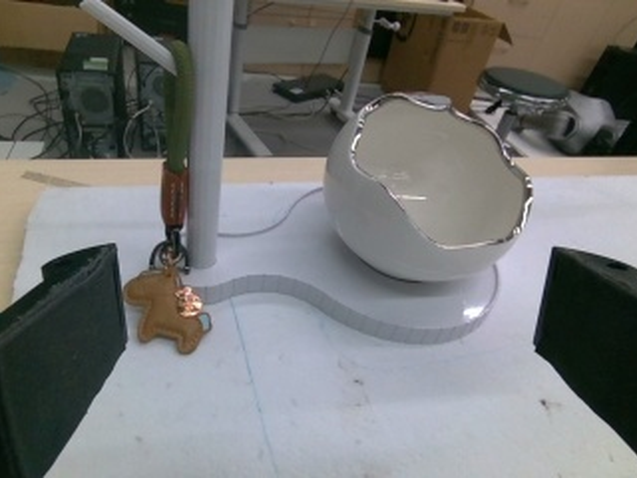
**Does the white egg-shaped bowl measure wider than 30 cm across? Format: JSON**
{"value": false}

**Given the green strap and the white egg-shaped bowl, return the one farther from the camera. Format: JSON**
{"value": "white egg-shaped bowl"}

